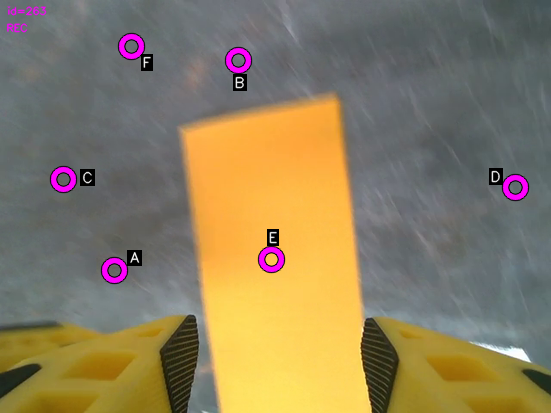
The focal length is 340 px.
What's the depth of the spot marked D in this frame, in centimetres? 12.9 cm
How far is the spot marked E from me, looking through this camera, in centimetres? 18.2 cm
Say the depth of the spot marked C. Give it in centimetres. 25.8 cm
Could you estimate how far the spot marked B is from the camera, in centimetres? 17.7 cm
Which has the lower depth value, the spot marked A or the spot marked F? the spot marked F
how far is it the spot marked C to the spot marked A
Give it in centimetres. 8.3 cm
